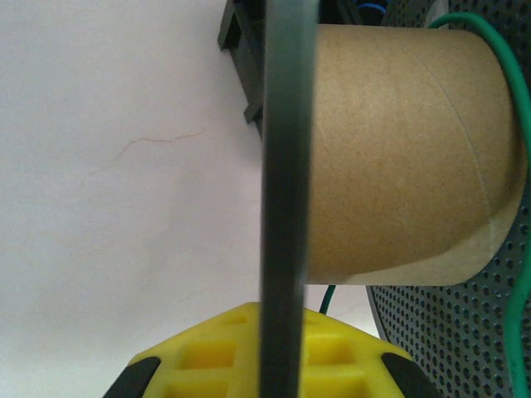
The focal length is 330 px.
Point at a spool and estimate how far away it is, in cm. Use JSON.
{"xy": [419, 167], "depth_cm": 7.6}
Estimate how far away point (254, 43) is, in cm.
30.0
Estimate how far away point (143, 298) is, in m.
0.314
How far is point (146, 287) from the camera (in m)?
0.316
